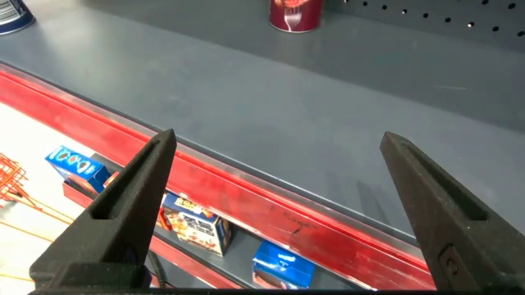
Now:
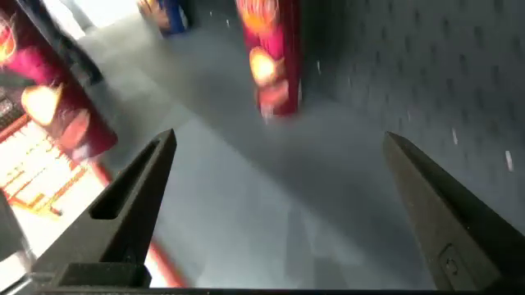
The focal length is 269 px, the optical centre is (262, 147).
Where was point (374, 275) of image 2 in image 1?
[468, 127]
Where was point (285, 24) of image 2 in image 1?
out of view
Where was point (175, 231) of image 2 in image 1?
[201, 150]
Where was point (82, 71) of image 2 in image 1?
out of view
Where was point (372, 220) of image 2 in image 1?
[430, 83]
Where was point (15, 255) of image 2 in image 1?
out of view
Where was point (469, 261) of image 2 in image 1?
on the gripper
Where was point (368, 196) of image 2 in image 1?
[412, 65]
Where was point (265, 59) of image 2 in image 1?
out of view
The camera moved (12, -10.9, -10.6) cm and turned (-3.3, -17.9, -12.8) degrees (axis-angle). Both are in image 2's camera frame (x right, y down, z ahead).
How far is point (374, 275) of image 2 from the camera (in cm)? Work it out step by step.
In image 1: (468, 127)
Lens distortion: small
Without the rotation = (468, 127) rotated by (3.3, 17.9, 12.8) degrees = (652, 177)
Disparity in x = 652 − 374 = 278 px
Pixels from centre = 652 − 262 = 390 px
Depth = (focal length × move right − pixels from centre × move ahead) / disparity = (269 × 12 − 390 × (-10.6)) / 278 = (3228 − (-4134)) / 278 = 7362 / 278 = 26.5 cm
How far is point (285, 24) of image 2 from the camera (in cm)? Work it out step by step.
In image 1: out of view, so can't triangulate
Estimated depth ≈ 27.1 cm
